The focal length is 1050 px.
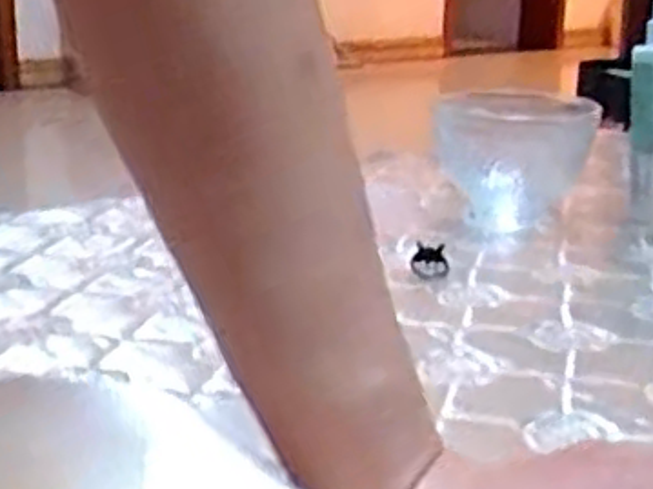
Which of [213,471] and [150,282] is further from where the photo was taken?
[150,282]

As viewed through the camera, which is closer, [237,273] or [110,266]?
[237,273]

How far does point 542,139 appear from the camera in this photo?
67.8 centimetres

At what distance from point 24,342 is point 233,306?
7.34 inches

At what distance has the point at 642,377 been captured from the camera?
1.374 ft

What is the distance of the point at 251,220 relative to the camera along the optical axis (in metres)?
0.29

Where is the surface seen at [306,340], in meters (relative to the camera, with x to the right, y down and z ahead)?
(-0.005, 0.026, 0.279)

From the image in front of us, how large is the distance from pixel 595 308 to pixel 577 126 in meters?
0.19

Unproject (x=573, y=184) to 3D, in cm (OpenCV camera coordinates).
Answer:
(16.1, -3.9, 67.2)

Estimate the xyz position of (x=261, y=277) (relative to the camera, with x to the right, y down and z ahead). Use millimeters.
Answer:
(-18, 9, 285)

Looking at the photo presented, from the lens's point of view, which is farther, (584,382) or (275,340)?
(584,382)

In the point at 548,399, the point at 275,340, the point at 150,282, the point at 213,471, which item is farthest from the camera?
the point at 150,282

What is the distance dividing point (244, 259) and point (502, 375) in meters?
0.17

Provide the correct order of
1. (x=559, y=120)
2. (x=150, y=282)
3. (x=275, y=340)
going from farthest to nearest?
(x=559, y=120), (x=150, y=282), (x=275, y=340)

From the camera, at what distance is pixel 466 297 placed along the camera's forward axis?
511 millimetres

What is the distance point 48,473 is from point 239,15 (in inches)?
5.18

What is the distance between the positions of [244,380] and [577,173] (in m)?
0.42

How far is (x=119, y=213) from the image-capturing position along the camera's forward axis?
62.1 centimetres

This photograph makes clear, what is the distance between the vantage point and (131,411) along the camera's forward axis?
262mm

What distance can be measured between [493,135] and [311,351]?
44.7 centimetres

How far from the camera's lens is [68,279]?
527 millimetres

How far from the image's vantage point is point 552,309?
1.605 ft

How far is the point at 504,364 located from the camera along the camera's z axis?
0.43 m
